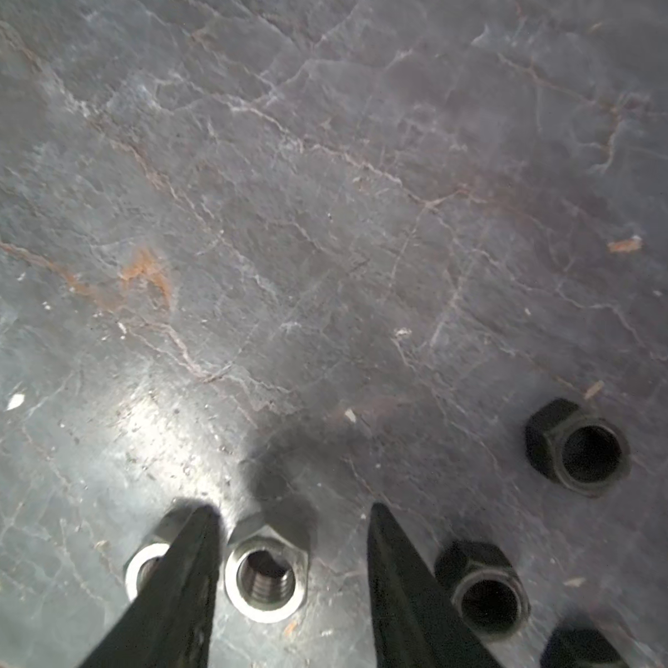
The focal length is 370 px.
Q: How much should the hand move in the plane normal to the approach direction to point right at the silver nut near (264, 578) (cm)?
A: Left: 0.9 cm, down: 2.8 cm.
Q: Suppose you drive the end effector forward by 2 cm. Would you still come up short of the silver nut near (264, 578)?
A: No.
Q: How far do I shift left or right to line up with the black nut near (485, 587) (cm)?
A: Right: 5.5 cm.
